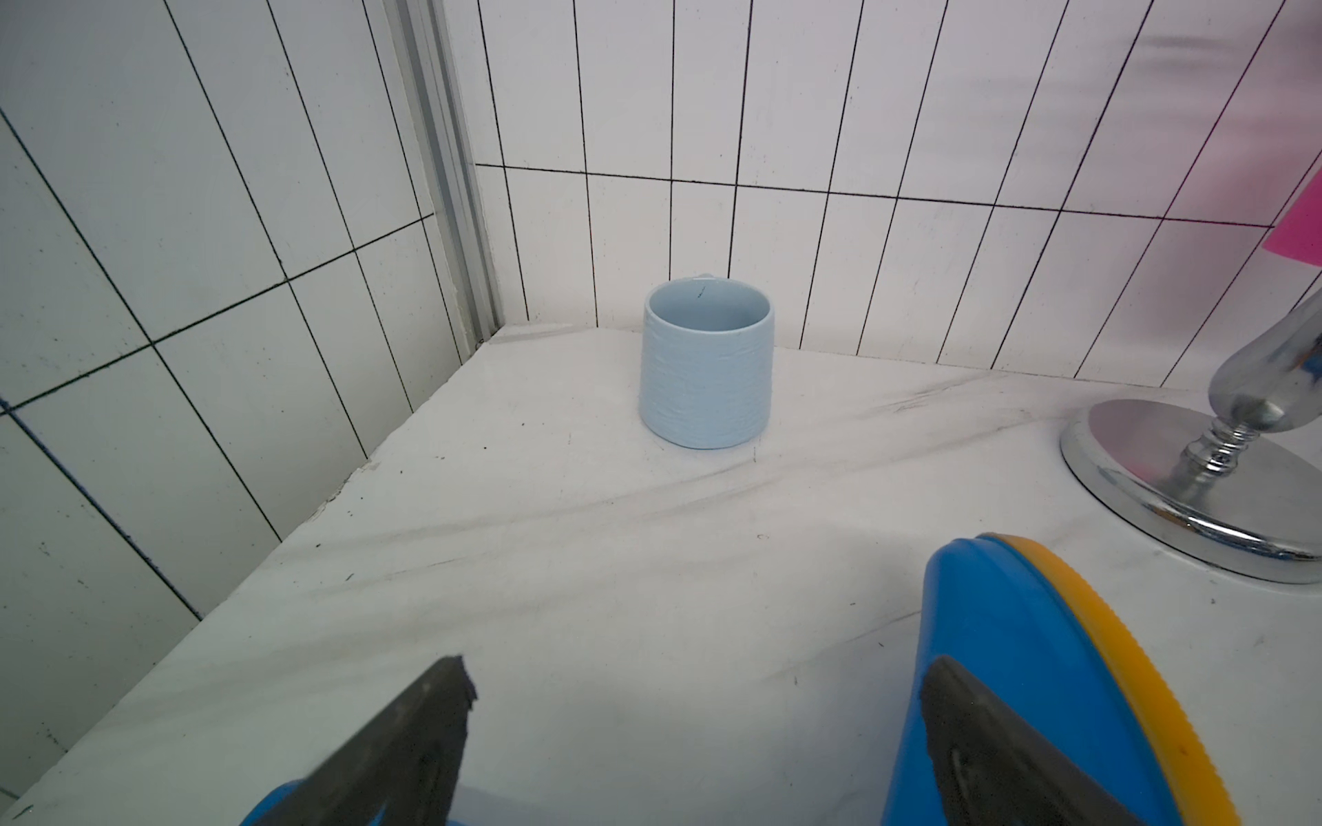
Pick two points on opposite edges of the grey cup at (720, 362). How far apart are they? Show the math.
Physical span ≈ 9.2 cm
Endpoints: (641, 358), (771, 365)
Apparent span = √((771 − 641)² + (365 − 358)²) = 130 px
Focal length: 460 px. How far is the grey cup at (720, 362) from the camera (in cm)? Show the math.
Depth = focal length × physical span ÷ apparent span = 460 × 9.2 ÷ 130 = 32.6 cm
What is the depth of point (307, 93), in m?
0.314
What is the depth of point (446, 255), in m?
0.472
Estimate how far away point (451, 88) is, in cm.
40.1
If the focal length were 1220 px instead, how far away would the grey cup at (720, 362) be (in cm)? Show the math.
Depth = focal length × physical span ÷ apparent span = 1220 × 9.2 ÷ 130 = 86.3 cm
